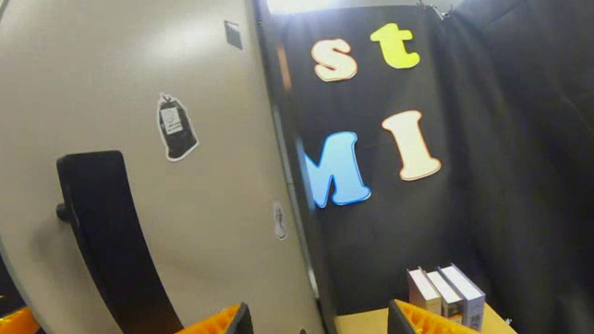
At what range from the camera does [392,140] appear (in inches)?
39.49

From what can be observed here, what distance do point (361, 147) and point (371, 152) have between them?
0.135 feet

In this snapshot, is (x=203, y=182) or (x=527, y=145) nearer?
(x=203, y=182)

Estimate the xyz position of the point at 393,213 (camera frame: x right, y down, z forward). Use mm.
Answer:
(321, 177, 943)

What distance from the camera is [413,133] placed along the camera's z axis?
1.008 m

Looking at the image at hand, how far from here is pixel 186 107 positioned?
0.198 meters

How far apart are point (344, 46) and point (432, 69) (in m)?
0.378

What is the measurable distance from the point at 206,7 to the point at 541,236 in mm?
1027

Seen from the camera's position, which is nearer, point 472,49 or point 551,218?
point 551,218

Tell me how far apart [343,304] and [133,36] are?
3.260 ft

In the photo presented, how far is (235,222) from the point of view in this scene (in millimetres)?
240

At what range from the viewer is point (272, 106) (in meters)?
0.372

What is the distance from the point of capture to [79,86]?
10.8 cm

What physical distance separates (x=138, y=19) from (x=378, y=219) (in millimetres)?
926

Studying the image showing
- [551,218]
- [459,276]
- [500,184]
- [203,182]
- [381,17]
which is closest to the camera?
[203,182]

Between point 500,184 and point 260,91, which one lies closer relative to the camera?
point 260,91

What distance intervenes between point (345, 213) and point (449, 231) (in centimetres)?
38.9

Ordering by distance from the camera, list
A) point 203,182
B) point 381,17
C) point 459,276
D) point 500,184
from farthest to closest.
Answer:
point 381,17 → point 500,184 → point 459,276 → point 203,182

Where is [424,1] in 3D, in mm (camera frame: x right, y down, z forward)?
(631, -969, 1189)

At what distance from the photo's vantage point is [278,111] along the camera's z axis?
37.2cm

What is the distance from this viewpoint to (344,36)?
3.645 feet

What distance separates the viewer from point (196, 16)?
0.218 meters

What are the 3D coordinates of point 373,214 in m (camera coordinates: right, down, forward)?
(0.252, 0.178, 0.943)
